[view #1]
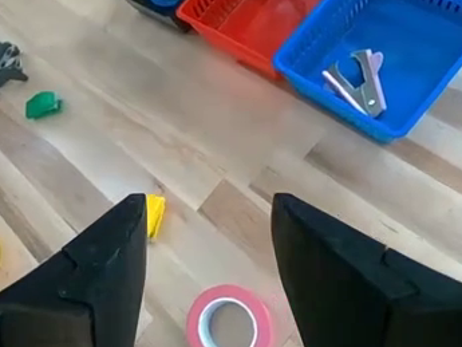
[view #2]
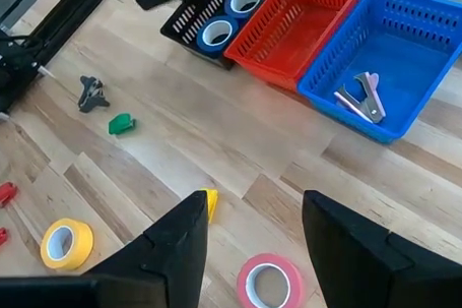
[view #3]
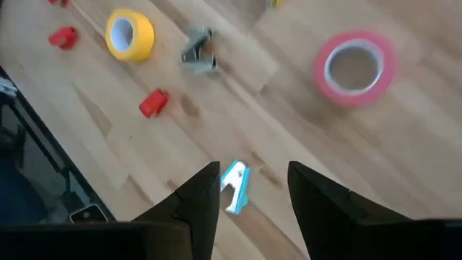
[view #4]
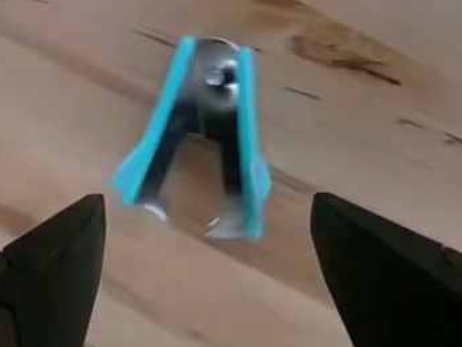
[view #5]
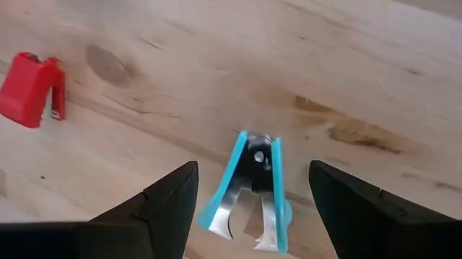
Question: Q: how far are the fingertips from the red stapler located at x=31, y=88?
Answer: approx. 12.8 centimeters

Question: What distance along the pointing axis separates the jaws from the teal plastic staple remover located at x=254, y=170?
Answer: approx. 0.9 centimeters

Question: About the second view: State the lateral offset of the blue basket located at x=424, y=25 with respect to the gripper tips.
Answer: right 19.8 centimeters

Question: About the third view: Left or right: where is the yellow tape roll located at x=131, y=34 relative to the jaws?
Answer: left

